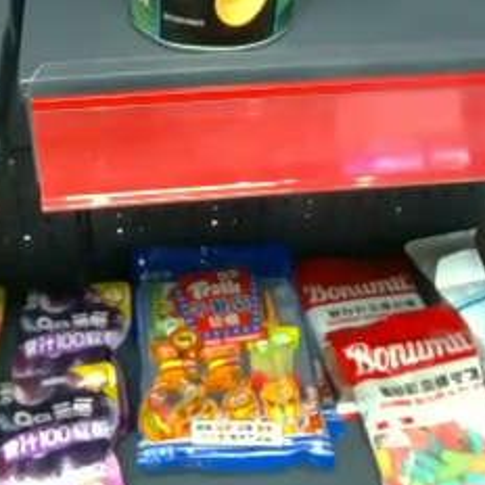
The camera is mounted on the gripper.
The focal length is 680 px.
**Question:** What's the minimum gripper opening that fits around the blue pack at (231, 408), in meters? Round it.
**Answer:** 0.15

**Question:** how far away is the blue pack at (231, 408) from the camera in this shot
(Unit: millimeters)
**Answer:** 577

